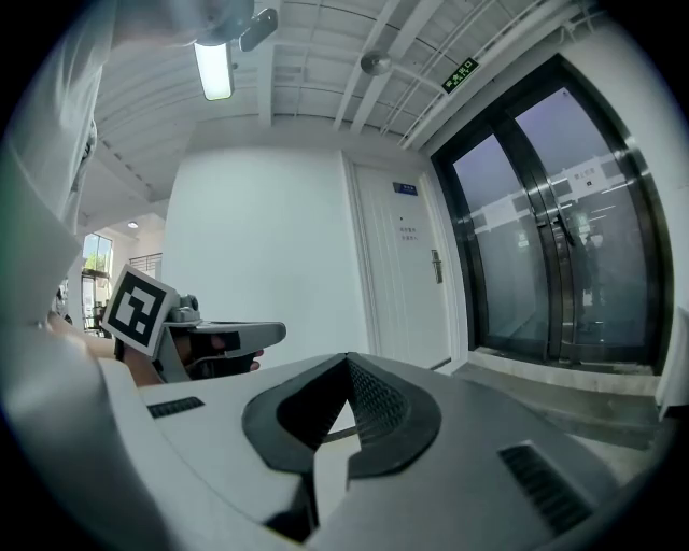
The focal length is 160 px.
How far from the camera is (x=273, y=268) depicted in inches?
38.65

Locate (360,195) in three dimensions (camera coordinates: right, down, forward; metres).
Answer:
(0.116, -0.684, 1.300)

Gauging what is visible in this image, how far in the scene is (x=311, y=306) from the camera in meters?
1.035

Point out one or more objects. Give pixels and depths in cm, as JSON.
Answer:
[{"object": "door handle", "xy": [436, 267], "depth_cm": 147.4}]

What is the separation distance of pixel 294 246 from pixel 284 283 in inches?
9.84

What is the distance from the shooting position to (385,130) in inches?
56.38

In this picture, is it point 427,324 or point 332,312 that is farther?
point 427,324

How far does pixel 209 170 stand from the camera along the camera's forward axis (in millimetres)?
882

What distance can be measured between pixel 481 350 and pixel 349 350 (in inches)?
59.56

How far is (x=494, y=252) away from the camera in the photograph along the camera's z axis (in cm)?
127.2

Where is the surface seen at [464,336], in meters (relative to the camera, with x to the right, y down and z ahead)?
(1.272, 0.659, 1.462)

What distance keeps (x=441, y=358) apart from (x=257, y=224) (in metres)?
1.995

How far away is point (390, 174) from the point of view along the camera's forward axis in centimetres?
143.8

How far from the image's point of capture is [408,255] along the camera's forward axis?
1388mm

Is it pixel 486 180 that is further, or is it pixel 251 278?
pixel 486 180

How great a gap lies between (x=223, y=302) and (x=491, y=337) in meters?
2.396

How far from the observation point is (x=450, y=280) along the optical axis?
1.454 m

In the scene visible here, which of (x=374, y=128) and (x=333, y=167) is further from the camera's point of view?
(x=374, y=128)
